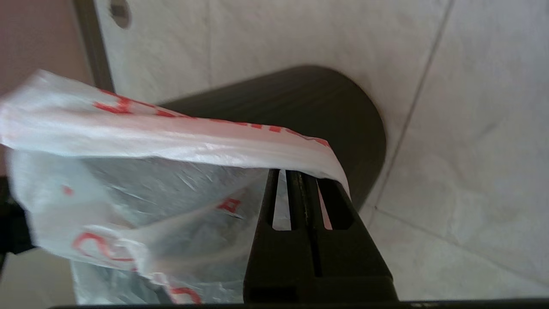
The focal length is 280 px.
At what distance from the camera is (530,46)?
0.23 metres

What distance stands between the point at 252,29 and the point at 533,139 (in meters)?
0.33

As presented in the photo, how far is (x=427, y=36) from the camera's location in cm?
26.2

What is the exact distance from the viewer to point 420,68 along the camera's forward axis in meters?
0.28

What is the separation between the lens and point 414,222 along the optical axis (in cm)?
34.9

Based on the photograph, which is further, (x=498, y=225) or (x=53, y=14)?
(x=53, y=14)

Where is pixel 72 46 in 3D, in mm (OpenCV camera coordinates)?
(-399, -221, 544)

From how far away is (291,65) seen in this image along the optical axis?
35.7 cm

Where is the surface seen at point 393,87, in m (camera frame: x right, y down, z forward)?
(0.129, -0.075, 0.297)

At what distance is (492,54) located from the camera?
0.788 ft

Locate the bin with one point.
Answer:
(309,98)

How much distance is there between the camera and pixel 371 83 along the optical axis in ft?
1.01

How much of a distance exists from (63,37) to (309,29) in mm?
497

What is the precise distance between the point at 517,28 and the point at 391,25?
0.328ft

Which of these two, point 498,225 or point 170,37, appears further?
point 170,37

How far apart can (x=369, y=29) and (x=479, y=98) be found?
12.6 centimetres

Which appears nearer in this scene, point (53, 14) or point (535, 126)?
point (535, 126)

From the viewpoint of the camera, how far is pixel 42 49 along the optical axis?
1.670 feet
